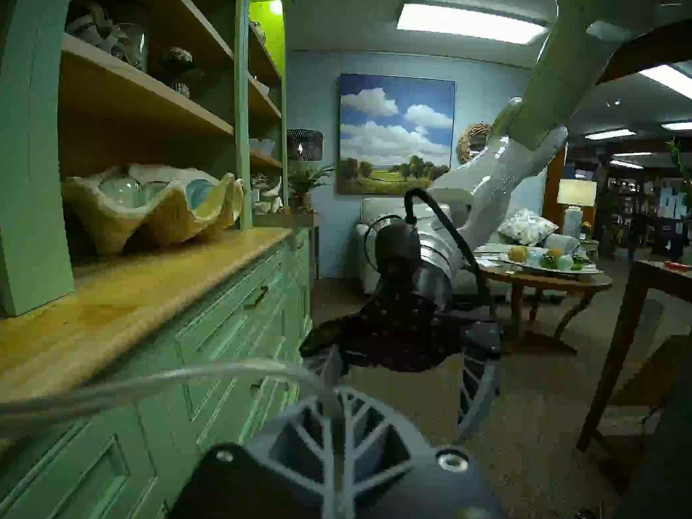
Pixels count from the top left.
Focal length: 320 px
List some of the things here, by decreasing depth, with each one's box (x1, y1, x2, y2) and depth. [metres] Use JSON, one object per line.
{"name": "white sofa", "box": [355, 197, 579, 296], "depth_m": 3.265}
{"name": "landscape painting", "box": [336, 74, 456, 194], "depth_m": 3.149}
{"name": "table lamp", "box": [286, 129, 323, 161], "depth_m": 3.083}
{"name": "table lamp", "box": [557, 179, 597, 239], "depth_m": 2.863}
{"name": "round wooden table", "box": [480, 264, 613, 354], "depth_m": 1.684}
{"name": "giant clam shell bowl", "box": [62, 164, 243, 255], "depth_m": 0.614}

